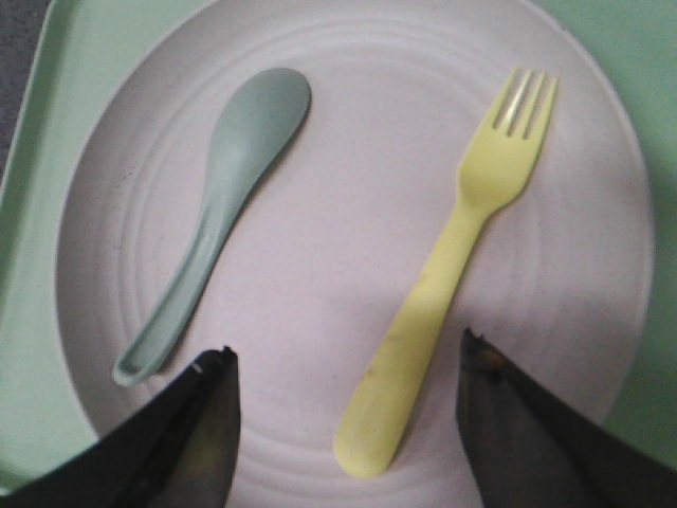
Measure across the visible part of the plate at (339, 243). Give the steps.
Real size ≈ 22.1 cm
Opposite edges: (59, 254), (651, 254)
Size in the image = 651 - 59 = 592 px
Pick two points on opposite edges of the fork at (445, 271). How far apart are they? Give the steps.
Real size ≈ 16.4 cm
Opposite edges: (347, 472), (543, 72)
Size in the image = sqrt((543 - 347)^2 + (472 - 72)^2) = 445 px
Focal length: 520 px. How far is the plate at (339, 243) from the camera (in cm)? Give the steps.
Distance = focal length * real size / size in the image = 520 * 22.1 / 592 = 19.4 cm
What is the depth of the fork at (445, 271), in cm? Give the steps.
Distance = focal length * real size / size in the image = 520 * 16.4 / 445 = 19.2 cm
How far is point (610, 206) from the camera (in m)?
0.18
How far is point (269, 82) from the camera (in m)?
0.23
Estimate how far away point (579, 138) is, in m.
0.19
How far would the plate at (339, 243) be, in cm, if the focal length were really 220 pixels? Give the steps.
Distance = focal length * real size / size in the image = 220 * 22.1 / 592 = 8.2 cm
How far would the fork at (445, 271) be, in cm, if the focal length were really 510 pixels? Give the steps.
Distance = focal length * real size / size in the image = 510 * 16.4 / 445 = 18.8 cm
